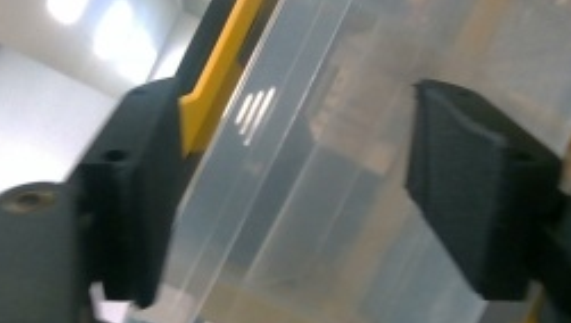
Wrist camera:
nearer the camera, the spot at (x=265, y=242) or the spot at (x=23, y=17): the spot at (x=265, y=242)
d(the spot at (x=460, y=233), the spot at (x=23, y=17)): 200cm
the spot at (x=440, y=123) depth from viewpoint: 11cm
